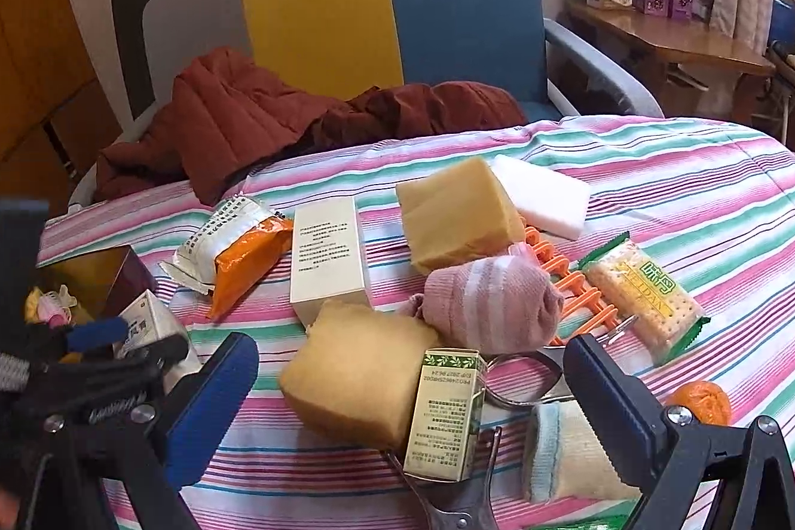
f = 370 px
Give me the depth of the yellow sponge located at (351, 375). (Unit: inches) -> The yellow sponge located at (351, 375) sits about 6.8 in away.
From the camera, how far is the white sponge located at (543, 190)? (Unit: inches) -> Roughly 11.7 in from the viewpoint.
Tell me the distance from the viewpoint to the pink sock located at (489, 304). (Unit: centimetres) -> Roughly 17.9 cm from the viewpoint.
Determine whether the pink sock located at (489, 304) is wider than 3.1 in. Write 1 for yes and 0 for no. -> 0
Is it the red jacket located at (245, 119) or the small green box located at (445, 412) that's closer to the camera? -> Should be the small green box.
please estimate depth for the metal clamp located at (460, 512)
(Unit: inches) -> About 5.5 in from the camera.
